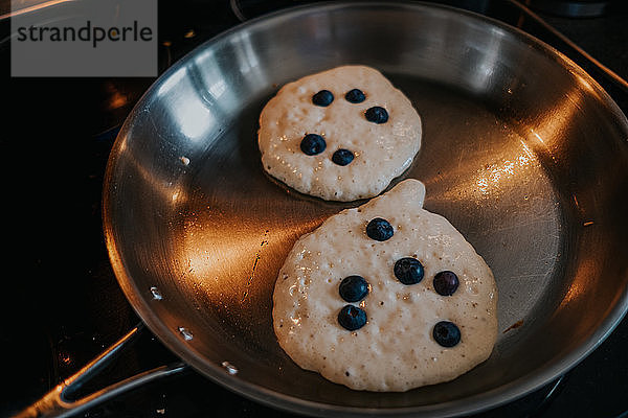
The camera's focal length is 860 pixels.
The estimated width of the small pancake is 9.5 cm.
